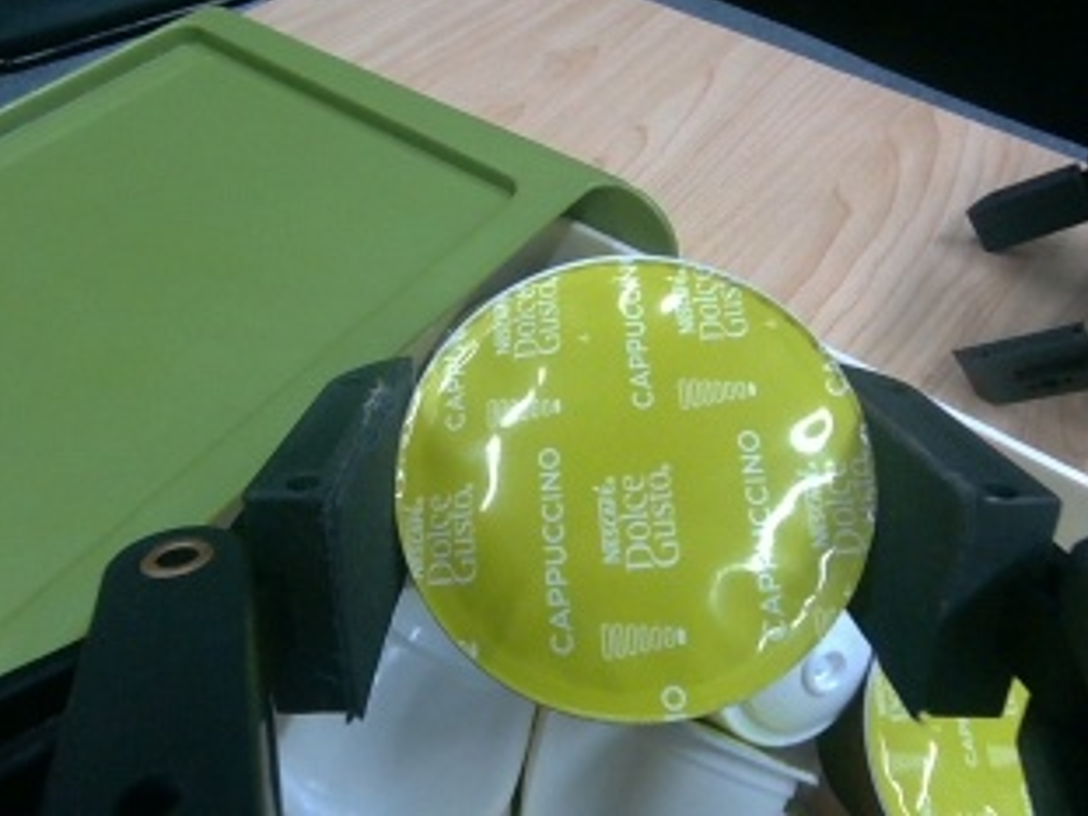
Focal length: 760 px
The breadth of the yellow-green foil lid at pixel (638, 502) is about 4.7 centimetres.
The estimated distance from the matte green lid at pixel (103, 281) to the yellow-green foil lid at pixel (638, 502) is 11.8 centimetres.
The camera sees the matte green lid at pixel (103, 281) at a depth of 14.1 centimetres.
